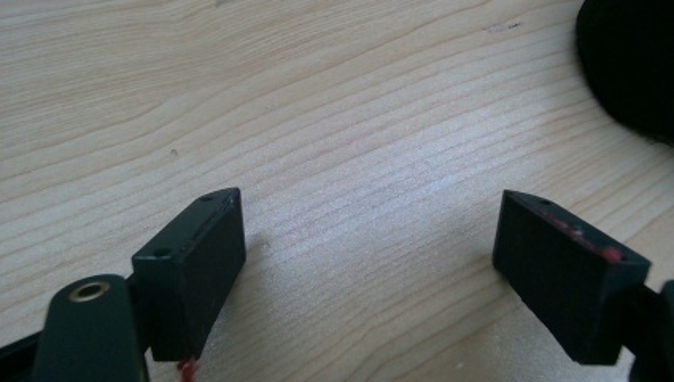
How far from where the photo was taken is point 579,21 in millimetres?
153

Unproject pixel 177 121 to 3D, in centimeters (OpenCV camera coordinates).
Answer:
(-6.0, -2.6, 12.9)

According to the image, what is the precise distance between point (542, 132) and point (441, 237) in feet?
0.198

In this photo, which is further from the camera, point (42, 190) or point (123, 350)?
point (42, 190)

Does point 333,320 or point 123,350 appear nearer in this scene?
point 123,350

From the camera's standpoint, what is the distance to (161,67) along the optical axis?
142mm

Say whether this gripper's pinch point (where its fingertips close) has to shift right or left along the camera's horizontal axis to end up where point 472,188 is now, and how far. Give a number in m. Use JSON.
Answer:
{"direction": "right", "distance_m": 0.037}

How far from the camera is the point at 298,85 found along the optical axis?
0.138 meters

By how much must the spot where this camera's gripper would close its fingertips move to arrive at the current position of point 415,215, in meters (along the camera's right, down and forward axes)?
(0.016, 0.000, -0.001)

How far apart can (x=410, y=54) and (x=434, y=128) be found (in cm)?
4.0

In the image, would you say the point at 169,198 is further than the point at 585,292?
Yes

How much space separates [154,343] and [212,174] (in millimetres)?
65

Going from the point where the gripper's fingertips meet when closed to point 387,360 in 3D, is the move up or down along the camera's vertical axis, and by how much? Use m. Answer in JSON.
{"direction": "down", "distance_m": 0.038}

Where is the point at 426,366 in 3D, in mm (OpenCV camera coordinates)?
(24, 47, 92)

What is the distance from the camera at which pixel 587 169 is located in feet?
0.396

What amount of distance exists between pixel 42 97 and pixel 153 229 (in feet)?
0.260

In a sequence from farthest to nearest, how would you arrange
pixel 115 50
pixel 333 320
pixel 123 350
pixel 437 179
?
1. pixel 115 50
2. pixel 437 179
3. pixel 333 320
4. pixel 123 350

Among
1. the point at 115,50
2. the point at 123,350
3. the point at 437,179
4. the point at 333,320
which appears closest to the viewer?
the point at 123,350

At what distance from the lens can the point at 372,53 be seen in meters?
0.147

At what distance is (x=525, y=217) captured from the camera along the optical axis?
0.079 metres

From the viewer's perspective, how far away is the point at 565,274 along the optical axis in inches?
2.69

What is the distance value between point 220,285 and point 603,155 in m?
0.135

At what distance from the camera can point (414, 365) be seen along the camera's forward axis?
0.301 ft

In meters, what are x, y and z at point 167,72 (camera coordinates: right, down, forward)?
(-0.070, -0.049, 0.141)

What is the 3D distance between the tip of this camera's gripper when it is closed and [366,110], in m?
0.043

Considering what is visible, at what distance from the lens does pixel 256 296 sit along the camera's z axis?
0.100 metres

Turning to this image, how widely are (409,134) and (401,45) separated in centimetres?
4.8
